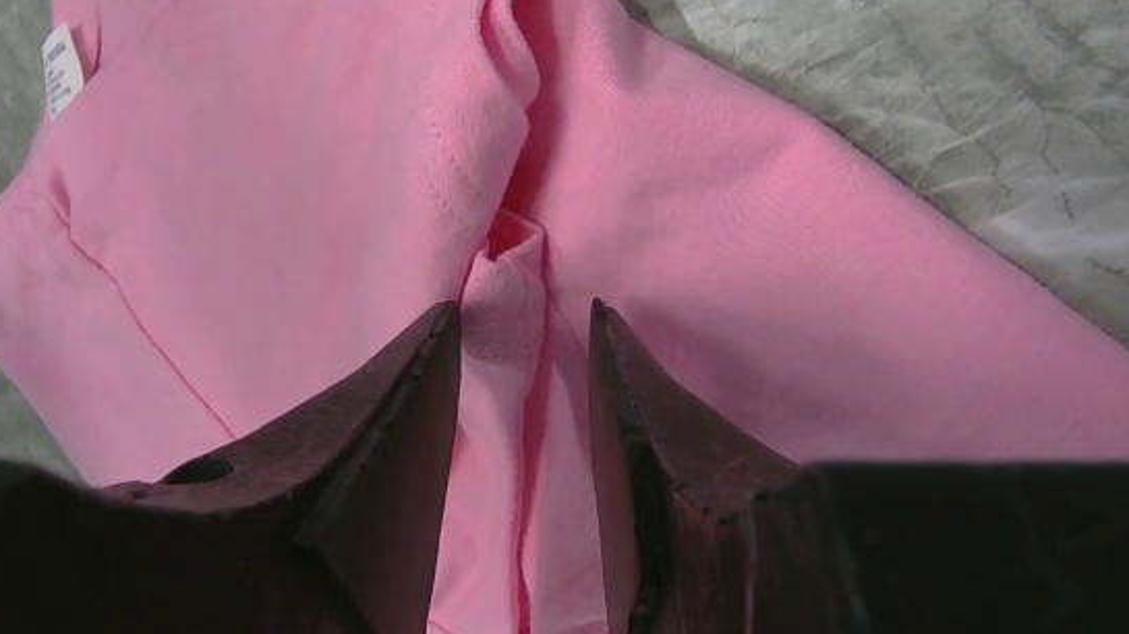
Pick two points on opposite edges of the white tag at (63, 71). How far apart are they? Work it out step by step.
Actual size ≈ 2.3 cm
Endpoints: (59, 26), (66, 104)
Size in pixels = √((66 − 59)² + (104 − 26)²) = 78 px
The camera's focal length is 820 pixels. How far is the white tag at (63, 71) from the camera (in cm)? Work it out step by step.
Depth = focal length × actual size / size in pixels = 820 × 2.3 / 78 = 24.2 cm
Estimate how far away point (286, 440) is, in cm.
8.5
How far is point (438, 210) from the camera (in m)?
0.153
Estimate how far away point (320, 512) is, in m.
0.067
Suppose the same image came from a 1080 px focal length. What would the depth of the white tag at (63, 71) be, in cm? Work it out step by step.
Depth = focal length × actual size / size in pixels = 1080 × 2.3 / 78 = 31.8 cm
